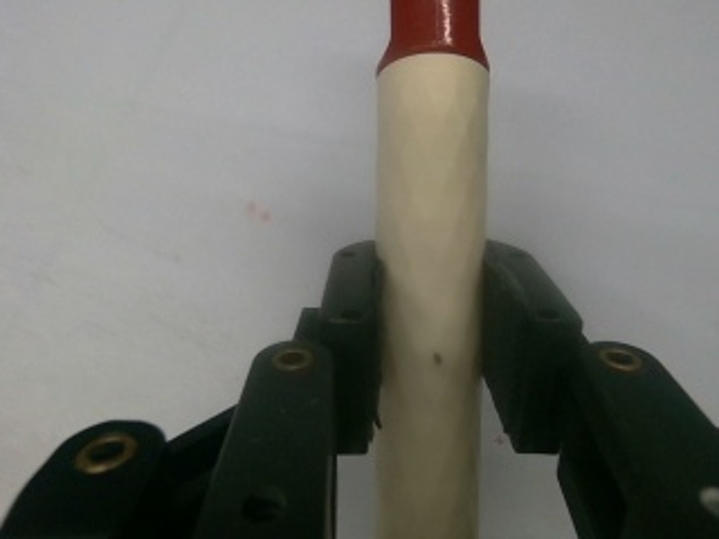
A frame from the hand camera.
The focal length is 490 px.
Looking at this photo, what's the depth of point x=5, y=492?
By my estimate, point x=5, y=492 is 141 mm from the camera.

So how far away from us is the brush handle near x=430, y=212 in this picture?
The distance between the lens and the brush handle near x=430, y=212 is 91 mm.

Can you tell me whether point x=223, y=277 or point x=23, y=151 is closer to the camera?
In this photo, of point x=223, y=277 and point x=23, y=151, the one closer to the camera is point x=223, y=277.

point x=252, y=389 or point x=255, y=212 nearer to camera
Looking at point x=252, y=389 and point x=255, y=212, the camera sits closer to point x=252, y=389.

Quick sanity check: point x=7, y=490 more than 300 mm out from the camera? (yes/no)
No.

